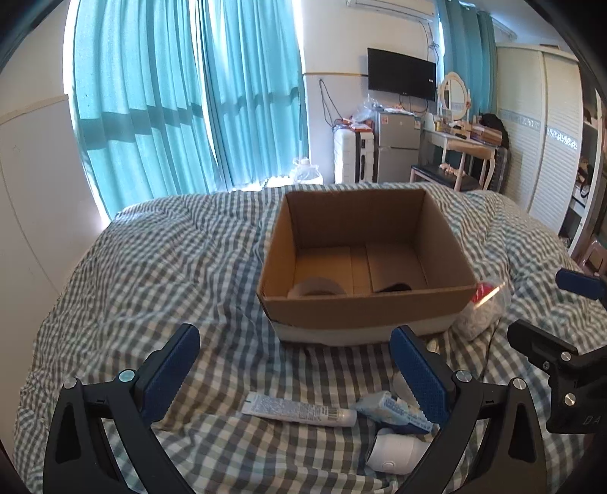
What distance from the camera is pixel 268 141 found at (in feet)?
6.694

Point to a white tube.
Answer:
(300,410)

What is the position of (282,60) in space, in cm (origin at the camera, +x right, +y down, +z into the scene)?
(-11.5, -182.2, 154.5)

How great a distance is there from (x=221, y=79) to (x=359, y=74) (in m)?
1.258

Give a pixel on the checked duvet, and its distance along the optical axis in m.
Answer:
[152,274], 0.301 m

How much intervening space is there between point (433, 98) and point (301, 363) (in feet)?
8.347

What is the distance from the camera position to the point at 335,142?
186.6 cm

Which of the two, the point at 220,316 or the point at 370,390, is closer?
the point at 370,390

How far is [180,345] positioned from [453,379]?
0.108 meters

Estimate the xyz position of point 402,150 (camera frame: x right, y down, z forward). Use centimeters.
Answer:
(90.4, -92.2, 165.4)

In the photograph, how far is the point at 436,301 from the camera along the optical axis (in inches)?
7.39

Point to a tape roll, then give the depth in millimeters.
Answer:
(317,287), 297 millimeters

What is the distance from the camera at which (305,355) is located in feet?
0.894

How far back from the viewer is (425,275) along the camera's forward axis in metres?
0.314

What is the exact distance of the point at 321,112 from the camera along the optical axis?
180.7 centimetres

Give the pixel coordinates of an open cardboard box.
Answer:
(364, 304)

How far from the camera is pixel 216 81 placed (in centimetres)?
159.0

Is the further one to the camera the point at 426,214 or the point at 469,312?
the point at 426,214

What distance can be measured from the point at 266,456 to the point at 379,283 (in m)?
0.267

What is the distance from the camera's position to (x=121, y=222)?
559mm

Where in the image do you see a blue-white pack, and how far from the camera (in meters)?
[391, 412], 0.165 meters

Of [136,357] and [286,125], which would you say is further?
[286,125]

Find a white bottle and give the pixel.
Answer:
(395, 452)
